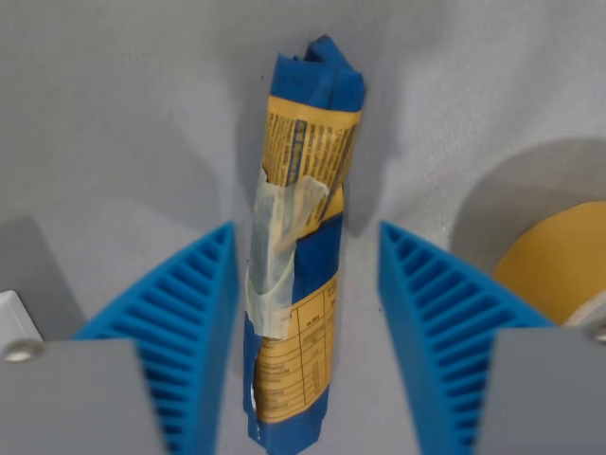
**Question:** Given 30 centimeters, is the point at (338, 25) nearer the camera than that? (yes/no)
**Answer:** Yes

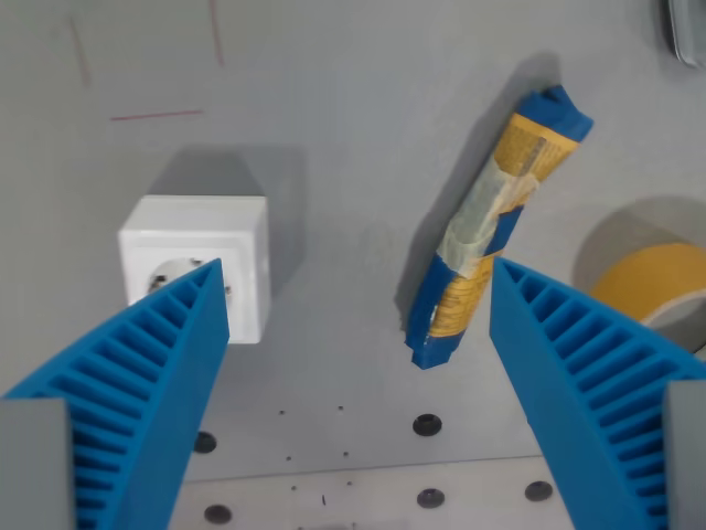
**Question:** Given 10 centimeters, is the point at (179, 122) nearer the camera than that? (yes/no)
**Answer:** No

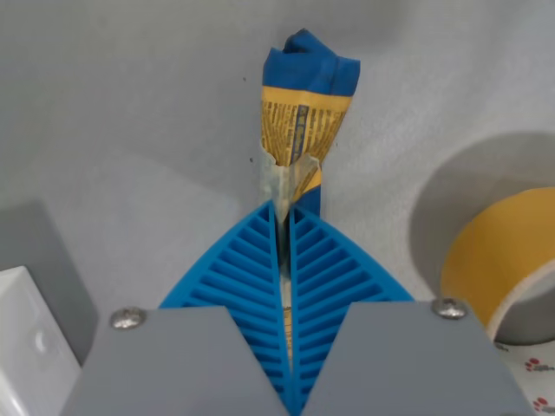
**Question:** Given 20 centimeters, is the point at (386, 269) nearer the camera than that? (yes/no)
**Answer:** No

